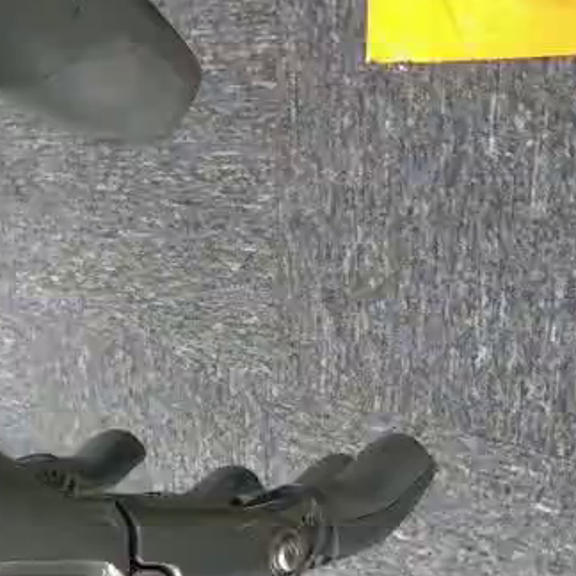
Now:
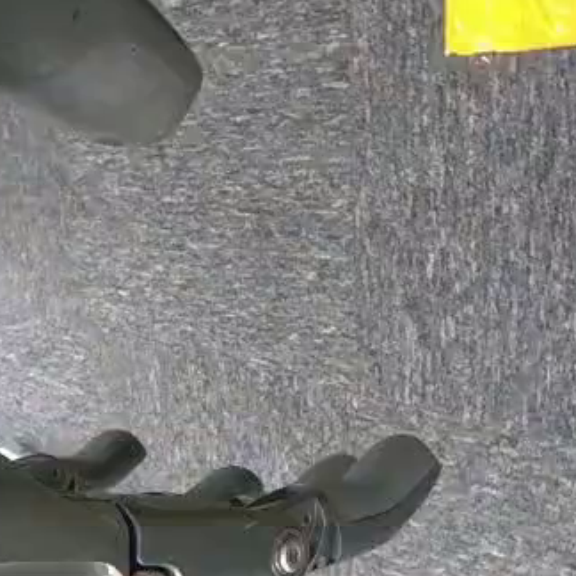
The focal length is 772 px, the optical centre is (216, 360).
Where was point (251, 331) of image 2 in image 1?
[178, 319]
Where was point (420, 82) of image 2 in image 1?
[342, 86]
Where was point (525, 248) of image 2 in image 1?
[433, 248]
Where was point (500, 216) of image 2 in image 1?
[411, 216]
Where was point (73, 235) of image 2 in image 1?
[7, 219]
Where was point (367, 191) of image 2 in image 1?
[290, 187]
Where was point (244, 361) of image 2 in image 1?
[170, 349]
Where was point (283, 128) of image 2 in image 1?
[213, 123]
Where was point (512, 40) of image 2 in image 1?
[427, 51]
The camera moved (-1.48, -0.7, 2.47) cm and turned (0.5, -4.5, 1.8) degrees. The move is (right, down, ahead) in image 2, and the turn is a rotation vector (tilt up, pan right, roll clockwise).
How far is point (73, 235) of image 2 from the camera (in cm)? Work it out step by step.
Match in image 1: (7, 219)
Lens distortion: small
Without the rotation = (7, 219) rotated by (-0.5, 4.5, -1.8) degrees = (67, 234)
Shift in x = 67 - 73 = -6 px, too small to triangulate
Depth by eye ≈ 106.5 cm
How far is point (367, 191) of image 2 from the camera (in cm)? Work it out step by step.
Match in image 1: (290, 187)
Lens distortion: small
Without the rotation = (290, 187) rotated by (-0.5, 4.5, -1.8) degrees = (346, 189)
Shift in x = 346 - 367 = -21 px
Pixels from centre = 346 - 216 = 130 px
Depth = (focal length × move right - pixels from centre × move ahead) / shift = (772 × (-1.48) - 130 × 2.47) / (-21) = (-1142.56 - 321.1) / (-21) = -1463.66 / (-21) = 69.7 cm
